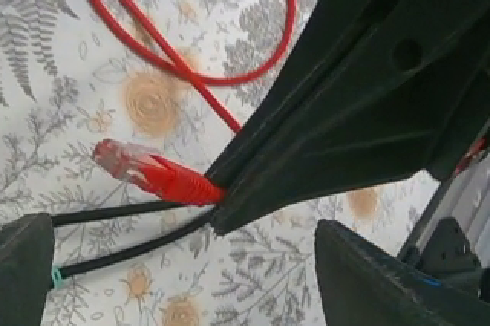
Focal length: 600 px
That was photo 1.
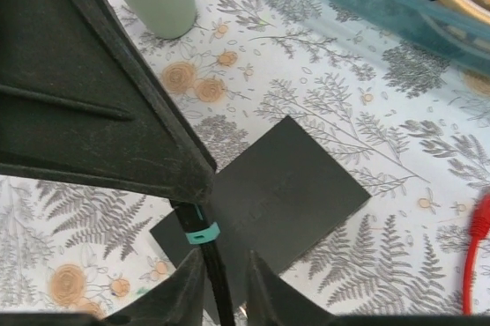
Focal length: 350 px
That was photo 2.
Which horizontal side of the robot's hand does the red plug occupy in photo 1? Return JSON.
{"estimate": "left"}
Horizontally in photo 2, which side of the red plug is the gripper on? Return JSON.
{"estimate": "left"}
